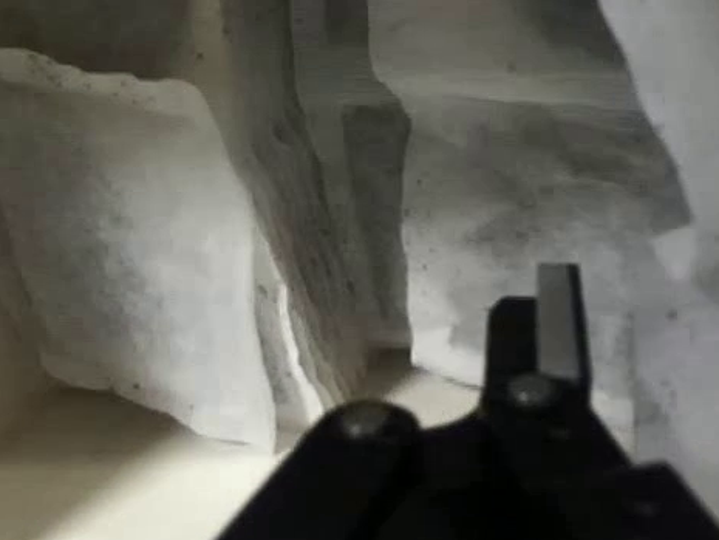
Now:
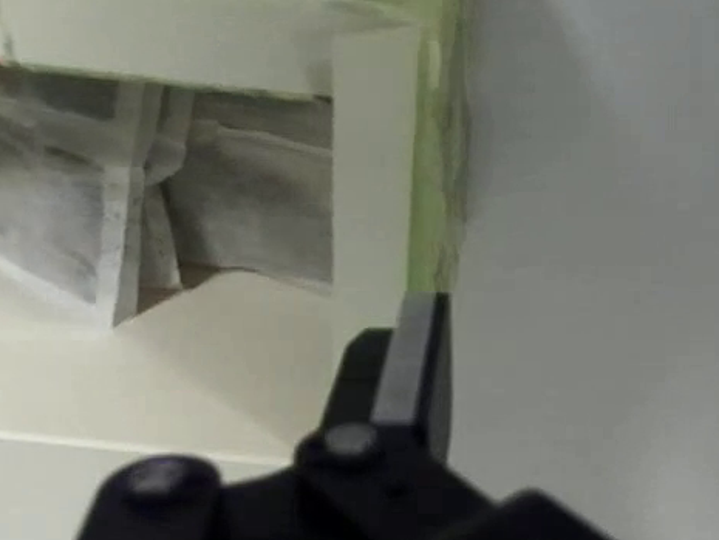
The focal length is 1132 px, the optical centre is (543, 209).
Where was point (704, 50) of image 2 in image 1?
out of view
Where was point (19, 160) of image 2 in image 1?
[556, 184]
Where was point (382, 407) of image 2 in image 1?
on the gripper
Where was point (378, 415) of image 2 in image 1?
on the gripper
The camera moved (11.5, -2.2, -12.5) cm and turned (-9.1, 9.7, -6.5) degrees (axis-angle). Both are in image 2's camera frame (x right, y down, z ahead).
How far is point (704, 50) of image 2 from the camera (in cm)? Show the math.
In image 1: out of view, so can't triangulate
Depth by eye ≈ 36.3 cm
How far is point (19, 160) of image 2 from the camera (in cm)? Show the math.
In image 1: (556, 184)
Lens distortion: small
With the camera's turn undone = (556, 184) rotated by (9.1, -9.7, 6.5) degrees = (375, -9)
Shift in x = 375 − 19 = 356 px
Pixels from centre = 375 − 543 = -168 px
Depth = (focal length × move right − pixels from centre × move ahead) / shift = (1132 × 11.5 − (-168) × (-12.5)) / 356 = (13018 − 2100) / 356 = 10918 / 356 = 30.7 cm
